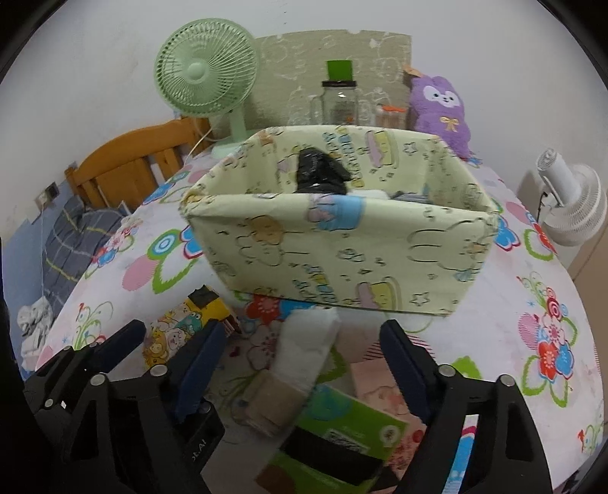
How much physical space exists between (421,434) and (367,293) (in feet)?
0.337

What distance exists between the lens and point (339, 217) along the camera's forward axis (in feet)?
0.366

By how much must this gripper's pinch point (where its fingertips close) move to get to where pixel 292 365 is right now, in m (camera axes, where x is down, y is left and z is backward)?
(0.031, 0.007, -0.011)

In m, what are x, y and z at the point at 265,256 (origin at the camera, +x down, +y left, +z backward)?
(-0.002, 0.023, -0.146)

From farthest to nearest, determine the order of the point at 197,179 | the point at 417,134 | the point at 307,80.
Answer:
the point at 307,80
the point at 197,179
the point at 417,134

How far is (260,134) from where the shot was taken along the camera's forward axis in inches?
8.60

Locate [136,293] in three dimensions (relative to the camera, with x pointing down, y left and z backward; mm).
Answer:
(37, 185, -213)

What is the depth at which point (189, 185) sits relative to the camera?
1.272 ft

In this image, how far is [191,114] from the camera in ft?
1.188

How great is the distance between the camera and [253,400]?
0.125m

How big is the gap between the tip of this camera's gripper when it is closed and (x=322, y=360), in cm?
3.3

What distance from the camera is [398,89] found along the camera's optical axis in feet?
1.410

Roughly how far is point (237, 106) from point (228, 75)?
0.401ft

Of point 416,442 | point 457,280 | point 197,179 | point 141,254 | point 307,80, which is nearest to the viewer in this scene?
point 416,442

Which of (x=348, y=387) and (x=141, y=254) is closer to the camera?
(x=348, y=387)

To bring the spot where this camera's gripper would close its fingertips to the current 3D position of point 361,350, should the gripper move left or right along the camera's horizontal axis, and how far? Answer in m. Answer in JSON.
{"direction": "right", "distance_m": 0.041}

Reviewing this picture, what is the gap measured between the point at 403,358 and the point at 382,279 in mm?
66

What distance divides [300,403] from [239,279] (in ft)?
0.325

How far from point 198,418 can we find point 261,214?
10.0cm

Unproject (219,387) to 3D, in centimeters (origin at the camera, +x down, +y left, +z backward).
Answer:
(9.1, 5.9, -14.2)

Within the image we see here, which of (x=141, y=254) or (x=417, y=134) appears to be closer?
(x=417, y=134)

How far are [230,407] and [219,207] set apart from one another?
13.0 cm

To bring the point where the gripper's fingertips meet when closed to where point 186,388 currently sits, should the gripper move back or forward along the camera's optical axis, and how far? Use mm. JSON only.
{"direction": "back", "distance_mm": 63}

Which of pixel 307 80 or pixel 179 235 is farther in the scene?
pixel 307 80

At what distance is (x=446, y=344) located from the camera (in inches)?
5.68

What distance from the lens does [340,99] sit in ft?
1.214

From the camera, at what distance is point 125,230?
30.3 centimetres
